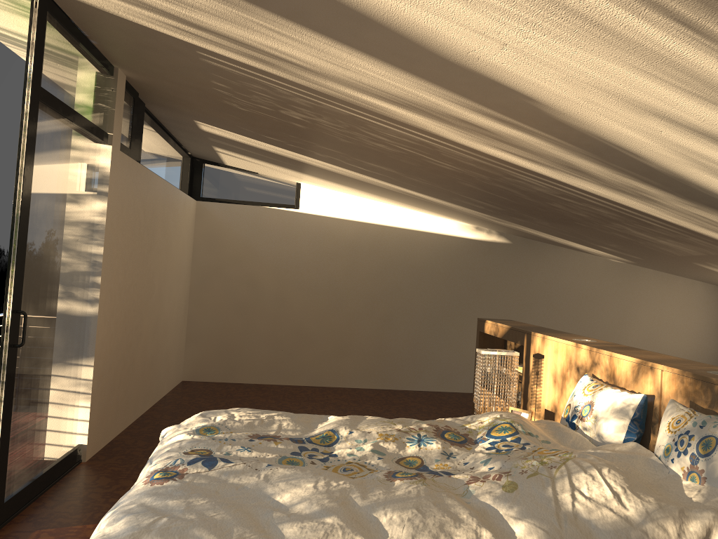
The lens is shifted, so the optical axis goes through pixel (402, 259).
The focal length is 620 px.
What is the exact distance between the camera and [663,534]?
65.2 inches

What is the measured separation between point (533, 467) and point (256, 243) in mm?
5374

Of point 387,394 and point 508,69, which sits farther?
point 387,394

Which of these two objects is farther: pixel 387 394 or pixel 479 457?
pixel 387 394

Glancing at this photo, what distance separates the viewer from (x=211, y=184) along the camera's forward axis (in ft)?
22.8

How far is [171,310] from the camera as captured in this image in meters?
5.97

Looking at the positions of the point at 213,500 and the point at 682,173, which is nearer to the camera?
the point at 213,500

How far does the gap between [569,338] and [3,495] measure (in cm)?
304

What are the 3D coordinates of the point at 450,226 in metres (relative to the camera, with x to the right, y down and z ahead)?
(0.56, -0.40, 7.27)

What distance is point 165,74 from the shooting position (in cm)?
382

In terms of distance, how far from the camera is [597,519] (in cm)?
171

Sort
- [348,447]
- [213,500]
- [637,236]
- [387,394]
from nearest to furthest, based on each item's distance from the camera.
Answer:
1. [213,500]
2. [348,447]
3. [637,236]
4. [387,394]

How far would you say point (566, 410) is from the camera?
9.93 feet

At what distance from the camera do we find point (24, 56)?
426 centimetres

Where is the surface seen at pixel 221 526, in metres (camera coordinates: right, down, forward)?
(-0.47, 0.68, 1.59)

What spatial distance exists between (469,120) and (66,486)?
9.81ft

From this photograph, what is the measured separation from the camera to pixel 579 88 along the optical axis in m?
2.60

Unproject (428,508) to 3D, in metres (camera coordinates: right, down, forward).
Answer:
(0.07, 0.71, 1.76)

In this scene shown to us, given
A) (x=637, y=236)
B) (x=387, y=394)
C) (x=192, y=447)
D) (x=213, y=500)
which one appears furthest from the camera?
(x=387, y=394)

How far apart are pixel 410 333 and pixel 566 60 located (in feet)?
16.7

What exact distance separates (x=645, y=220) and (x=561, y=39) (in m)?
3.03

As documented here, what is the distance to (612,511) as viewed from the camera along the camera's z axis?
1.74 m

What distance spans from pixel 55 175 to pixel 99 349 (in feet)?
4.22
